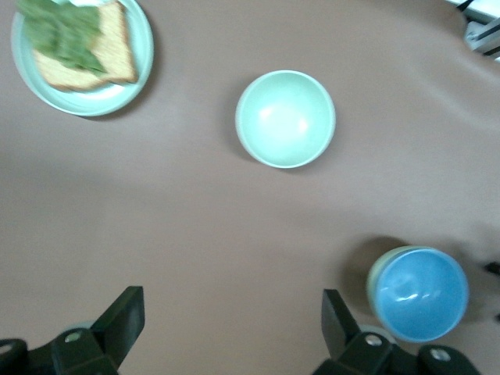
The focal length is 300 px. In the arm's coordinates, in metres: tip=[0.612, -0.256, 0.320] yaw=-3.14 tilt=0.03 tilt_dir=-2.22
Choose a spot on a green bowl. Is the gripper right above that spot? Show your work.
Green bowl: pixel (373, 275)
Going straight down, the gripper lands at: (242, 217)
Offset right in the picture: about 0.194 m
Offset up in the picture: about -0.084 m
Picture right, in the arm's axes = (cos(yaw), sin(yaw)) = (cos(-3.14), sin(-3.14)) = (-1.000, -0.002)
Picture up, in the arm's axes = (-sin(yaw), cos(yaw)) = (0.002, -1.000)
Move = offset right * picture right + offset up * picture up = 0.194 * (-1.000, -0.002) + (-0.084) * (0.002, -1.000) = (-0.194, 0.084) m
Goal = tip + move = (0.612, -0.256) + (-0.194, 0.084) = (0.418, -0.172) m
Length of the move = sqrt((-0.194)^2 + 0.084^2) = 0.211 m
Lined up (within 0.02 m)? 0.211 >= 0.02, so no
